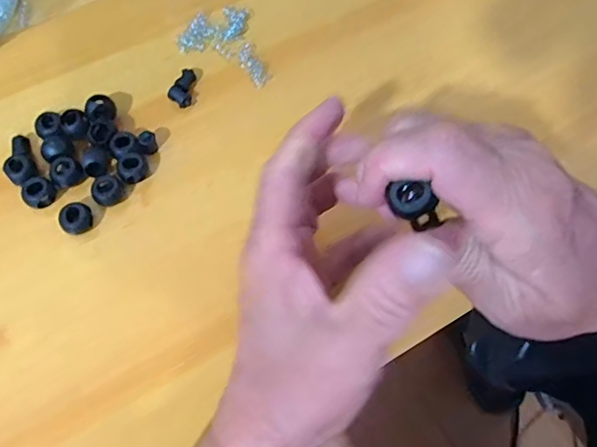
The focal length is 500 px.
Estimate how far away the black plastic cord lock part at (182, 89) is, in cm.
30.5
